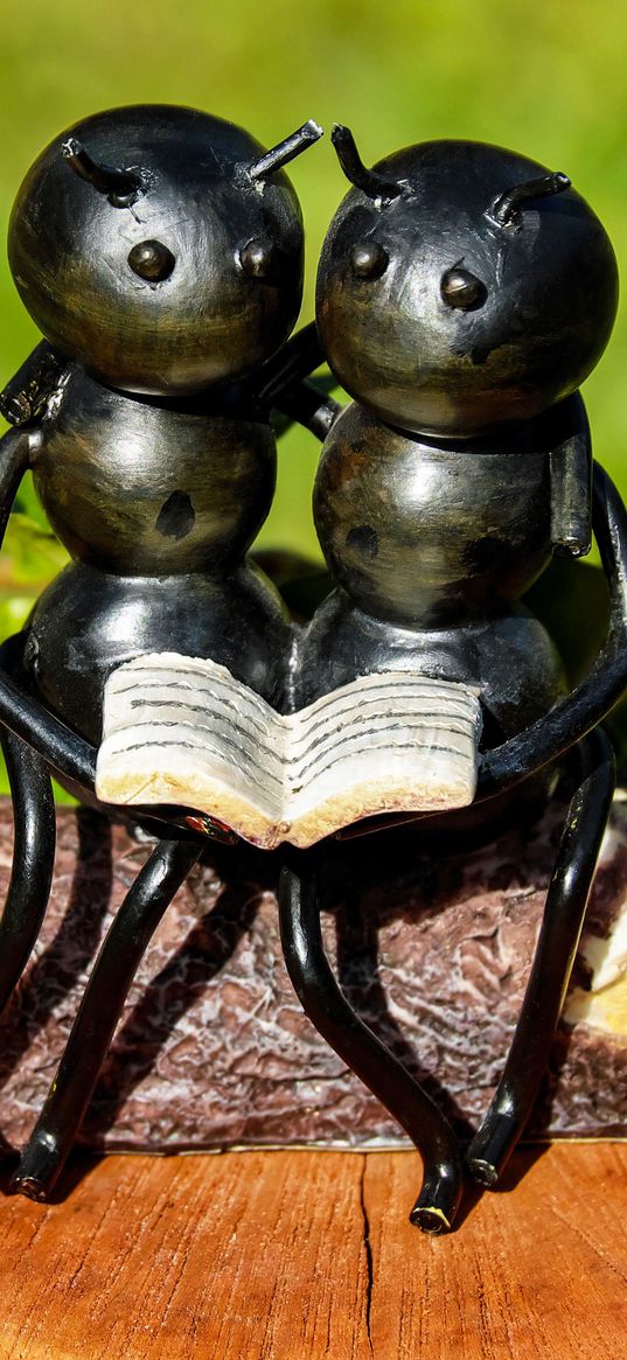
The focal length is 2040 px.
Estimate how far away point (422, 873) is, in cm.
31.8
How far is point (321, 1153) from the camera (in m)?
0.321
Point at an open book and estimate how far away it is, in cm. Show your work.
Pixel: (290, 752)
Opposite edges: (102, 741), (475, 758)
Size in pixels = √((475 − 102)² + (758 − 741)²) = 373 px
Actual size ≈ 5.0 cm
Distance from the camera = focal length × actual size / size in pixels = 2040 × 5.0 / 373 = 27.3 cm
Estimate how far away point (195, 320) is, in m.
0.272
